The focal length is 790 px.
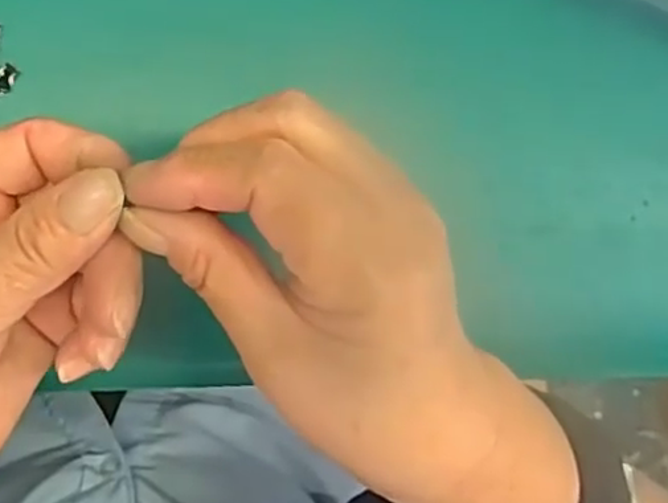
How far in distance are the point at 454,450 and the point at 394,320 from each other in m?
0.06

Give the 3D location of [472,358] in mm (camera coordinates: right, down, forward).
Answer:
(38, 29, 247)

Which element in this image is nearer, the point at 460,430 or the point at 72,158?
the point at 72,158

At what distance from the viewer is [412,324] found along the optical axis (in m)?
0.20

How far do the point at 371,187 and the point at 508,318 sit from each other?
17.2 centimetres

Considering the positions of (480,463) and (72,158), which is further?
(480,463)

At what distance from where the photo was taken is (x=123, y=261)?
0.21m

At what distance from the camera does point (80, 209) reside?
8.08 inches

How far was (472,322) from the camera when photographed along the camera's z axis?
0.35 m

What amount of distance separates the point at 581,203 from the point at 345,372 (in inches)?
7.61

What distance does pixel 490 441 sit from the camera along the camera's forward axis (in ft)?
0.80

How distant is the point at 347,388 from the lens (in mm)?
211

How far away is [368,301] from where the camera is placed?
0.20 m

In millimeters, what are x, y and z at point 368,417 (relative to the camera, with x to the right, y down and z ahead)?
(7, 41, 216)

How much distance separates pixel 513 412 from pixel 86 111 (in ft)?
0.60

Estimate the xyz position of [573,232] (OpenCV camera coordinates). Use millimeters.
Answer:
(100, -11, 364)

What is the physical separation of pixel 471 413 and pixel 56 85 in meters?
0.19

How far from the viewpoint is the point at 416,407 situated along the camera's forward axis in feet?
0.71

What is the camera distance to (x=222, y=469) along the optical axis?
0.42 metres
